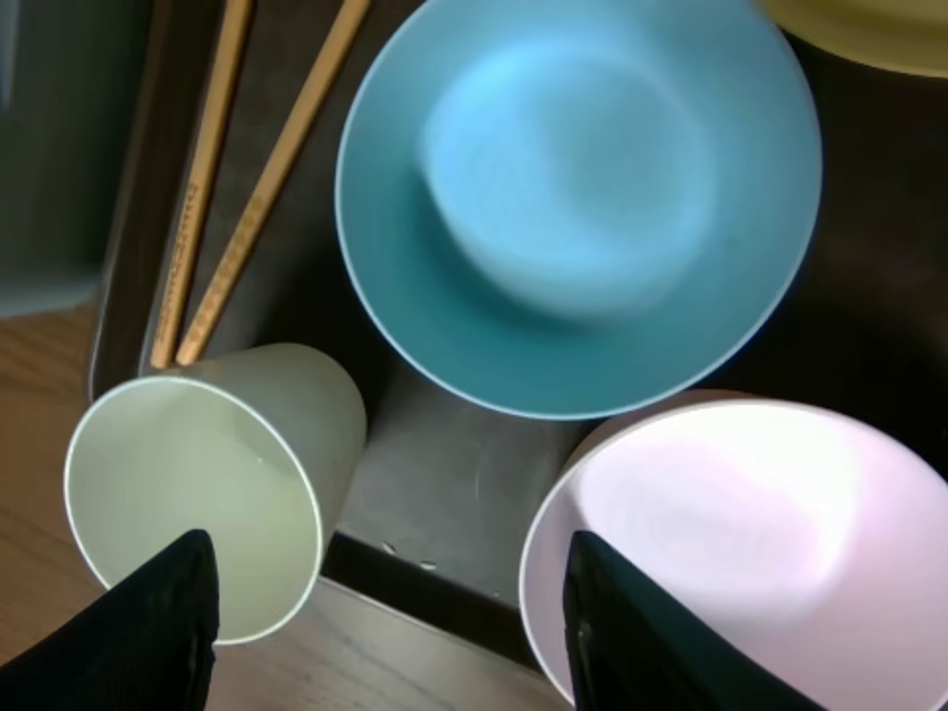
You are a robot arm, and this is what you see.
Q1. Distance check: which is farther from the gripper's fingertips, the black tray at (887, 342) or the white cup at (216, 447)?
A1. black tray

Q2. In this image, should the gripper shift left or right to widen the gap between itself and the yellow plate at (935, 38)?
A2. left

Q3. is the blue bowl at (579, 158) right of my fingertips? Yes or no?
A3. yes

